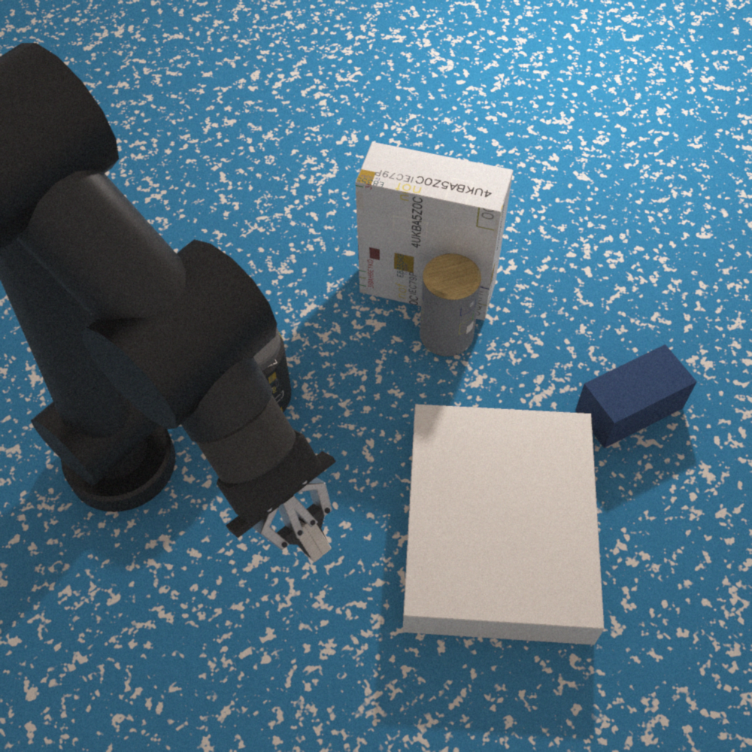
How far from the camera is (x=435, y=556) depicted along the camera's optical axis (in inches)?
37.49

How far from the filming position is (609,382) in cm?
105.4

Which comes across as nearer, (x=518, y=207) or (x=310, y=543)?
(x=310, y=543)

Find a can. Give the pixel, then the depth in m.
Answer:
(449, 304), 1.053 m

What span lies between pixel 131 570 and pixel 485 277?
51.5 centimetres

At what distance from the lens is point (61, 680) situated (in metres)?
0.942

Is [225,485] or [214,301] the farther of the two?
[225,485]

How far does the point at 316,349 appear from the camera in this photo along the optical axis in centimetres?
115.4

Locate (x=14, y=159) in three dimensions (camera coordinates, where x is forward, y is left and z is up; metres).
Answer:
(0.553, 0.212, 0.127)

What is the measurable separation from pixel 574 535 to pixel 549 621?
96 millimetres

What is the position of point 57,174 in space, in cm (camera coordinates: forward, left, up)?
(57.5, 19.5, 12.3)

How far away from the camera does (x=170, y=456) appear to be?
3.427 ft

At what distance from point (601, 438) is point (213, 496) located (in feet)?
1.451

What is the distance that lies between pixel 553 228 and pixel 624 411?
32.5 centimetres

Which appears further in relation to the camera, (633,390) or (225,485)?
(633,390)

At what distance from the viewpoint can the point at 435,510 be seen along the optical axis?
0.979m

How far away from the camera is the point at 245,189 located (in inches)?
51.09

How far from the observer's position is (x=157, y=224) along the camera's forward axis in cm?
126.5
